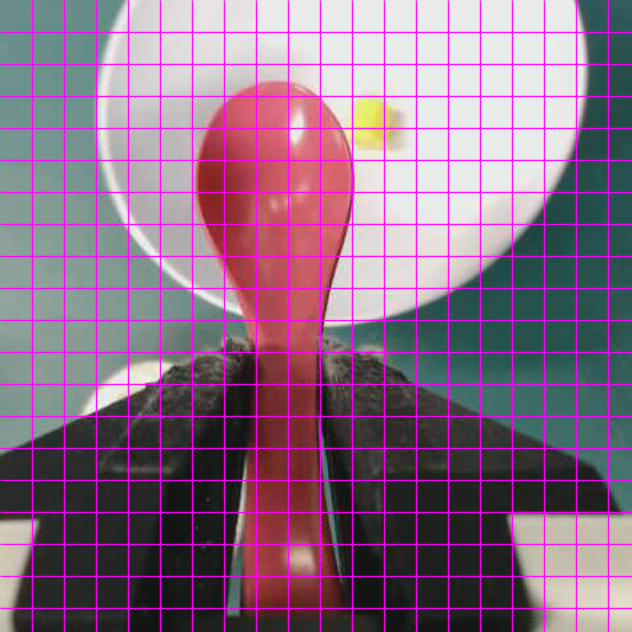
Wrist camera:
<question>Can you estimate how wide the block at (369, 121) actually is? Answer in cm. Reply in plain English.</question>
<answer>Approximately 1.4 centimeters.</answer>
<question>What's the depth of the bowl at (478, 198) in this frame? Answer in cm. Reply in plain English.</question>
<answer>Around 28.4 centimeters.</answer>
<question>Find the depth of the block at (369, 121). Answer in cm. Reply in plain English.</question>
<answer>Approximately 29.9 centimeters.</answer>
